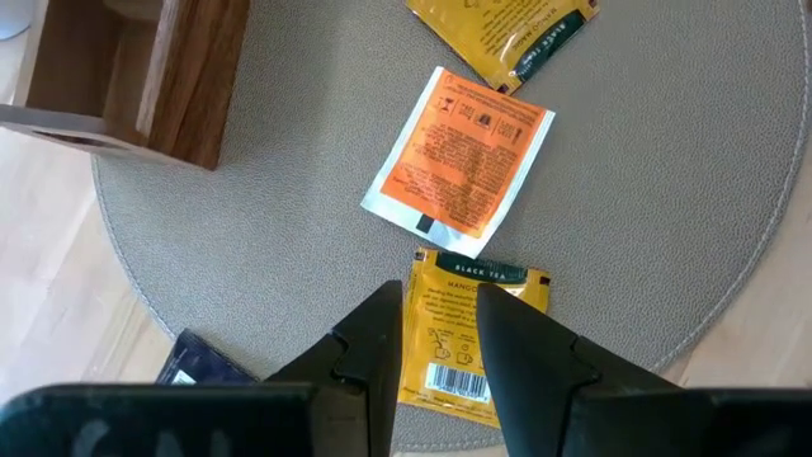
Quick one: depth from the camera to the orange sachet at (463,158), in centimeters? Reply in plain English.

The z-distance from the camera to the orange sachet at (463,158) is 20.7cm.

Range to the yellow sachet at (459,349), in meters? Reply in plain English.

The yellow sachet at (459,349) sits 0.199m from the camera.

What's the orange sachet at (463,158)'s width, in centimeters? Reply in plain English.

From the image, the width of the orange sachet at (463,158) is estimated at 6.7cm.

